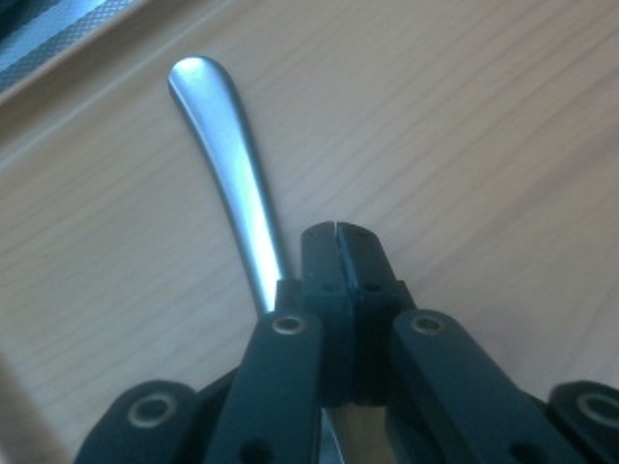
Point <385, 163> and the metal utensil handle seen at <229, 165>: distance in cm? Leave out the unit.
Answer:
4.6
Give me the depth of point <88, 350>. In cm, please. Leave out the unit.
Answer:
10.9
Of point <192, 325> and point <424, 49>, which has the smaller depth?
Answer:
point <192, 325>
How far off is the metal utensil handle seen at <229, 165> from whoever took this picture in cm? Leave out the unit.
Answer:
12.1
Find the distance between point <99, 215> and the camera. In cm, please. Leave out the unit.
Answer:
11.9
